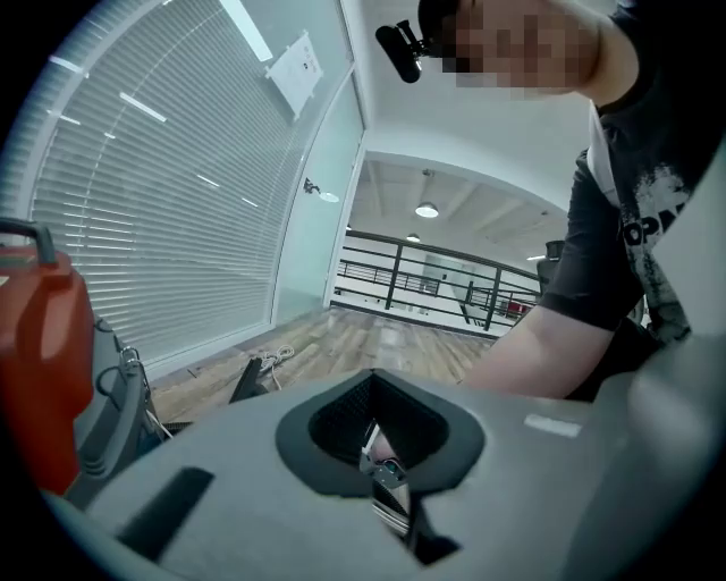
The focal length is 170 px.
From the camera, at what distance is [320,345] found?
3.195ft

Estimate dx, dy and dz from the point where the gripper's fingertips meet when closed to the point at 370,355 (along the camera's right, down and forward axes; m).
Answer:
(0.007, 0.349, 0.865)

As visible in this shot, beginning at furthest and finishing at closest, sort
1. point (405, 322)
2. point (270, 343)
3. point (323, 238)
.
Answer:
point (405, 322)
point (323, 238)
point (270, 343)

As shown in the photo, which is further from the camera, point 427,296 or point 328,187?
point 427,296

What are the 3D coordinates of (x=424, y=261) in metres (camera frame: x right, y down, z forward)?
(0.786, -0.370, 2.281)

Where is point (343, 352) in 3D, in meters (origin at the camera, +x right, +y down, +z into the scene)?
(-0.143, 0.371, 0.946)

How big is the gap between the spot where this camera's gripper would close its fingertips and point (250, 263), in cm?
88.5

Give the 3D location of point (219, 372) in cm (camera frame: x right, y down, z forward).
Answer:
(-58.0, 33.1, 50.2)

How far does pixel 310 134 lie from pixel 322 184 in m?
0.418

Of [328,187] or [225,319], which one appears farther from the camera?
[328,187]

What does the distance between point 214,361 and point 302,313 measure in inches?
33.80

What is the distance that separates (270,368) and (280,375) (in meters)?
0.065

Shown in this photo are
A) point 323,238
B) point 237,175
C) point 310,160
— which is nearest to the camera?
point 237,175

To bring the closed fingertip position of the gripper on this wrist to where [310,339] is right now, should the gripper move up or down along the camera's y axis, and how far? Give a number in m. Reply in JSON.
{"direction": "down", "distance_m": 0.268}

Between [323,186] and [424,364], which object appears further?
[323,186]

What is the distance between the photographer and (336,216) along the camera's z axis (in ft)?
5.685

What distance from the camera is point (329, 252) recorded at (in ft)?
5.737

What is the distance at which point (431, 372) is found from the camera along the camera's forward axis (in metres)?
0.868

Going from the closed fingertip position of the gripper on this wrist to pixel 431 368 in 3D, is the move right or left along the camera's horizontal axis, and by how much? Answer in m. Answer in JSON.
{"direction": "right", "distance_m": 0.368}

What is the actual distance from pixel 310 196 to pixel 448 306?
214.3cm

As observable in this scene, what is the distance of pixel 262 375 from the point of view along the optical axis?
0.582 meters

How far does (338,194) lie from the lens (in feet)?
5.416

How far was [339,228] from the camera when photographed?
72.88 inches

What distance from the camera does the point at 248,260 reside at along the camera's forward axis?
2.410 ft

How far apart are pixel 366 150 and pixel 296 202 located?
1614 millimetres

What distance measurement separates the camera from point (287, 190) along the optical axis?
0.886 meters

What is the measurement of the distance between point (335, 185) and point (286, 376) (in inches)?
64.71
